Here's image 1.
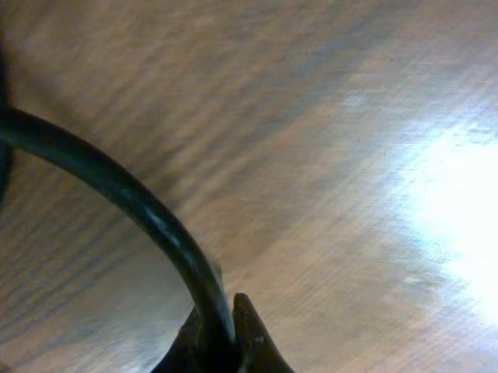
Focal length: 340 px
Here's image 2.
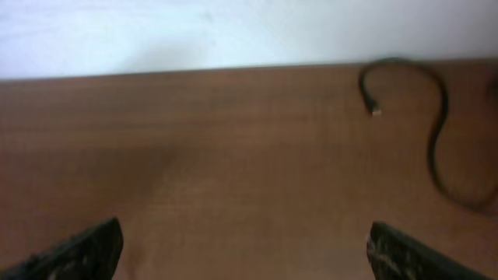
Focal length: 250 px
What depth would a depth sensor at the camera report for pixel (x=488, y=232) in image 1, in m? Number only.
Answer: 0.102
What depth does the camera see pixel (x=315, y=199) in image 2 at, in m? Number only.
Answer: 0.319
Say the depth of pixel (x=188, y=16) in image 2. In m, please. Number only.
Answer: 0.364
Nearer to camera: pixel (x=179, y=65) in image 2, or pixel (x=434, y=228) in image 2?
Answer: pixel (x=434, y=228) in image 2
